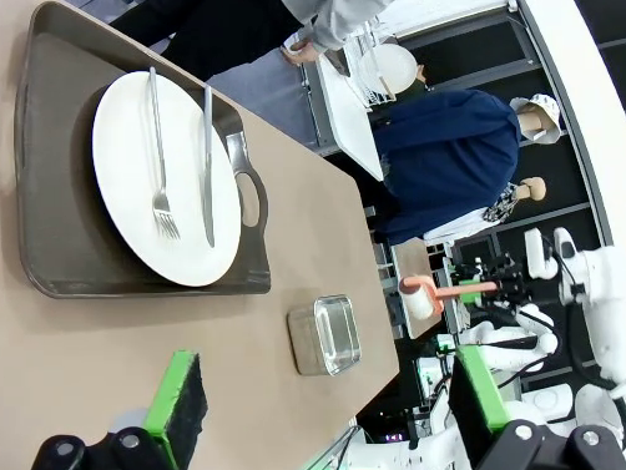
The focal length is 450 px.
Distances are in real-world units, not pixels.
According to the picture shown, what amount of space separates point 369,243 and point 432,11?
353.8 centimetres

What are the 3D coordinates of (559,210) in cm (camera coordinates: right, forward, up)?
(223.2, 369.8, 22.6)

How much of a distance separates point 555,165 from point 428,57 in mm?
1610

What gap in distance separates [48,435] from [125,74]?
1.272 ft

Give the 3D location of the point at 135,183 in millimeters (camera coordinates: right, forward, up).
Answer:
(-181, 437, 52)

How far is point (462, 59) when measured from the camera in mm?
4026

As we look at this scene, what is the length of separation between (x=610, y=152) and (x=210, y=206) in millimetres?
4016

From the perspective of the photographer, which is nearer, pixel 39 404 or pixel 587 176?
pixel 39 404

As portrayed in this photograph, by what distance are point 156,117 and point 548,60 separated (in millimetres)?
4210

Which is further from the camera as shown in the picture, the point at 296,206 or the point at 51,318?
the point at 296,206

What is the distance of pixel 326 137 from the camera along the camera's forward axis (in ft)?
4.929

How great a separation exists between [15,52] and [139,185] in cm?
18.8

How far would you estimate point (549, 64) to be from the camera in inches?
142.96

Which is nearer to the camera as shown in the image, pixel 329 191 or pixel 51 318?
pixel 51 318

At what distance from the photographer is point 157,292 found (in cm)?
44.1

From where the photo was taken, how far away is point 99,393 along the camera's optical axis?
0.346 metres

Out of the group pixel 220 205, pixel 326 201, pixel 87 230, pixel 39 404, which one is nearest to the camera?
pixel 39 404

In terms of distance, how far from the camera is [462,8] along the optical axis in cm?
381.4

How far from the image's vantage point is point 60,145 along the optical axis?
0.366 m

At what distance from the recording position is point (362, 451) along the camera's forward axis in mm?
1109

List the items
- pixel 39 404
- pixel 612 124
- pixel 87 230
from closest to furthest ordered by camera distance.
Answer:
pixel 39 404
pixel 87 230
pixel 612 124

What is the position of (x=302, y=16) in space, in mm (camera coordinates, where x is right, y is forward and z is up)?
(-28, 1032, 538)

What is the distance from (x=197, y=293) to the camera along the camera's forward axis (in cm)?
49.3
